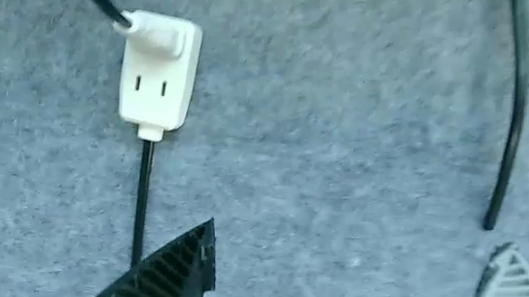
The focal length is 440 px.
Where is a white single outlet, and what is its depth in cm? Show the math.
Pixel: (155, 86)
Opposite edges: (122, 71), (194, 83)
Size in pixels = sqrt((194 - 122)^2 + (83 - 71)^2) = 73 px
True size: about 3.2 cm
Distance = focal length * true size / size in pixels = 440 * 3.2 / 73 = 19.3 cm
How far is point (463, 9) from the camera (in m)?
0.187
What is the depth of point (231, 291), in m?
0.227
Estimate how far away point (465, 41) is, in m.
0.189
